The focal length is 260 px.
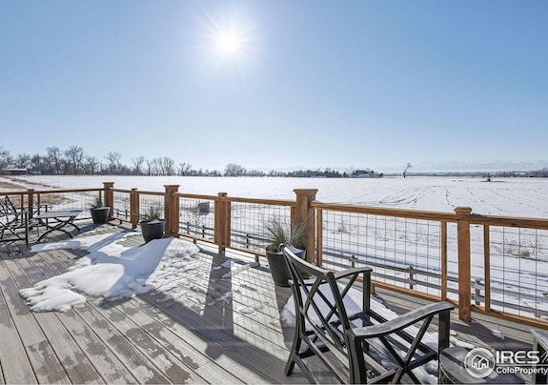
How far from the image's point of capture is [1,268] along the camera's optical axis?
356cm

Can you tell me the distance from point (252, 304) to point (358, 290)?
1.15 metres

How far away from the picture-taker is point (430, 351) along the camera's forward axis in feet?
4.35

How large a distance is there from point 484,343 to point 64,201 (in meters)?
17.5

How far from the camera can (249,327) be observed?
7.21 ft

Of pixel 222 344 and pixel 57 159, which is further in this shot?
pixel 57 159

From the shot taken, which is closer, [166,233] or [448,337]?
[448,337]

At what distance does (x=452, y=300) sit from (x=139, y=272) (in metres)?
3.49

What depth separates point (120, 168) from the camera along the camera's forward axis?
40456 mm

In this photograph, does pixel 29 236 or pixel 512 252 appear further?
pixel 512 252

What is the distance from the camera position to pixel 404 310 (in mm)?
2467

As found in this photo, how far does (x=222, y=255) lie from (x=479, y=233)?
1071 centimetres

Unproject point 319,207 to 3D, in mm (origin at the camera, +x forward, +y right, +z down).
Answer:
(3165, 548, 180)

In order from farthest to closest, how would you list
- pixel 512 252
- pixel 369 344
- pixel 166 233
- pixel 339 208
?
pixel 512 252
pixel 166 233
pixel 339 208
pixel 369 344

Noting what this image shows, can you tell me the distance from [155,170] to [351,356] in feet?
157

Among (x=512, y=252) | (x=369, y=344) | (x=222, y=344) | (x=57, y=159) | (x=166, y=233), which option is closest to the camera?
(x=369, y=344)

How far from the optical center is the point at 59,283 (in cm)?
302

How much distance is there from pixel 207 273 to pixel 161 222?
1.91 meters

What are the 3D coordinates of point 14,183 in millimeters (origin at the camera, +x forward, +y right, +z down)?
(21021, -20465, -697)

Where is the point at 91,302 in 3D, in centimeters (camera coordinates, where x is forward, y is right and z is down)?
(260, -178, 108)

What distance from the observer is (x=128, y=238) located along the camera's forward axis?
527 centimetres

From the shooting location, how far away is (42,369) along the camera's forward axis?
1.68m

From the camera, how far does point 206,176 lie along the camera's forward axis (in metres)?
50.3
